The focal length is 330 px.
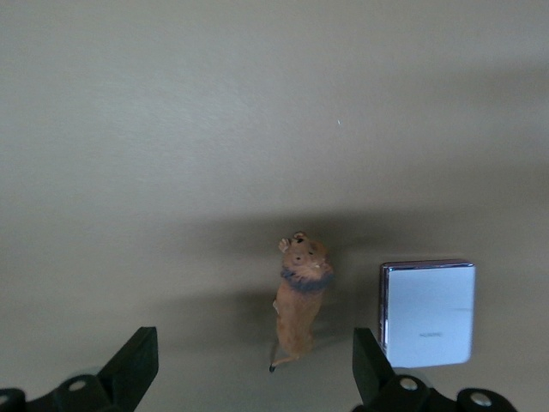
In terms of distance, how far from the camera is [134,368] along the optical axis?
126mm

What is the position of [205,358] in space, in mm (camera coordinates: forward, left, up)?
(277, 60, -124)

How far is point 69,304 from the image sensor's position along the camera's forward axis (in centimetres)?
26.4

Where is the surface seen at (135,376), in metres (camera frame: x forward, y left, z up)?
(0.127, 0.055, -0.064)

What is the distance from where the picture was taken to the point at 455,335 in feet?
0.90

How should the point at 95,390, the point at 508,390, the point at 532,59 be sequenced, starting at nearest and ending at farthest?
the point at 95,390 → the point at 532,59 → the point at 508,390

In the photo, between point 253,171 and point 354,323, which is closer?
point 253,171

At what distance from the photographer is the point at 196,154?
0.26 m

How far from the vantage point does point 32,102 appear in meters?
0.24

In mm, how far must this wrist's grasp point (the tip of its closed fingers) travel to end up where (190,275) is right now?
119

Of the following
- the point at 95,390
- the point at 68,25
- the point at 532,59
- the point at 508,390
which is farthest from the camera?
the point at 508,390

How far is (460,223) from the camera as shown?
10.89 inches

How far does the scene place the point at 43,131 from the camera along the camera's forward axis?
0.810 feet

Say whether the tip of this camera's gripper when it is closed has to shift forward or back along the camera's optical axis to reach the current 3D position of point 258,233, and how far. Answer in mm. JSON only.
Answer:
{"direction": "forward", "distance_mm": 103}

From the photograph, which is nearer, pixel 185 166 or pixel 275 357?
pixel 185 166

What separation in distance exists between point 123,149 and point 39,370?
19.4 cm

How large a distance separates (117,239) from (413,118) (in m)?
0.25

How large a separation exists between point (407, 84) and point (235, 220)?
6.79 inches

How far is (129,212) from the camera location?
0.847ft

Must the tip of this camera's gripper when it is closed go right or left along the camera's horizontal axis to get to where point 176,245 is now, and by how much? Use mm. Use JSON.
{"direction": "left", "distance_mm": 70}

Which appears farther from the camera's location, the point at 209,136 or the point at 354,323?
the point at 354,323

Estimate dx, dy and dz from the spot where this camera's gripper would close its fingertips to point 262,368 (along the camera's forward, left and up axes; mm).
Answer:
(117, 3, -73)

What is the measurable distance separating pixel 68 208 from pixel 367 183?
0.772ft

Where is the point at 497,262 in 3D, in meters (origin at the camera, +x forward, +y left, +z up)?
(0.283, -0.190, -0.045)

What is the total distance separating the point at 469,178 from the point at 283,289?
180 mm

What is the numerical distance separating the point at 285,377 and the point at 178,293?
0.379ft

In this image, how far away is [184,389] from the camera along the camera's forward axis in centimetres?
27.9
